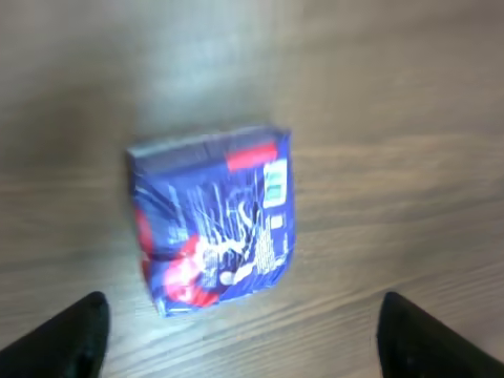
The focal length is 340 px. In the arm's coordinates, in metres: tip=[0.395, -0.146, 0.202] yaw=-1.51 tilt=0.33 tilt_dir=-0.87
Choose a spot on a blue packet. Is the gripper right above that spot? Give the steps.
Blue packet: pixel (211, 188)
Where the gripper would land: (177, 184)
Error right in the image ≈ 0.024 m
Error up in the image ≈ -0.004 m
Image right, in the arm's axes = (cos(yaw), sin(yaw)) = (cos(-1.51), sin(-1.51)) = (0.061, -0.998)
Image up, in the arm's axes = (-sin(yaw), cos(yaw)) = (0.998, 0.061)
Move = error right × image right + error up × image up = 0.024 × (0.061, -0.998) + (-0.004) × (0.998, 0.061) = (-0.003, -0.024) m
Target = tip + move = (0.395, -0.146) + (-0.003, -0.024) = (0.392, -0.170) m
Distance to move = √((-0.003)² + (-0.024)²) = 0.024 m
Lined up (within 0.02 m)? 0.024 ≥ 0.02, so no
